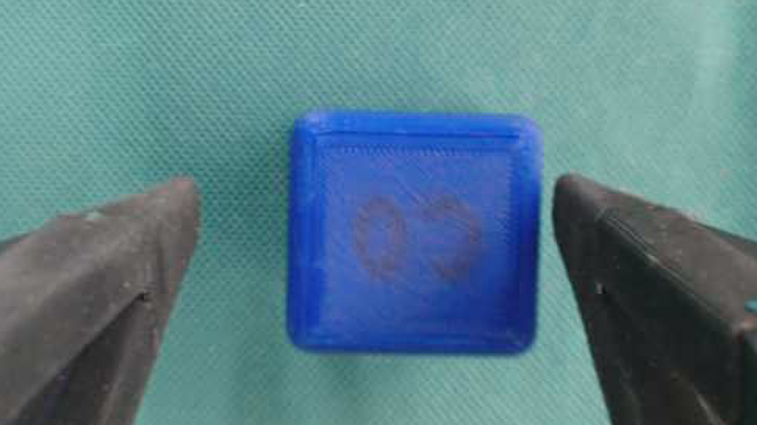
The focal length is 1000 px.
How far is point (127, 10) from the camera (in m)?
0.194
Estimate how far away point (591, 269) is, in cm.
13.7
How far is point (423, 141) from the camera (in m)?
0.153
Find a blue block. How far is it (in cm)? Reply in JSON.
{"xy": [412, 233], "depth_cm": 15.3}
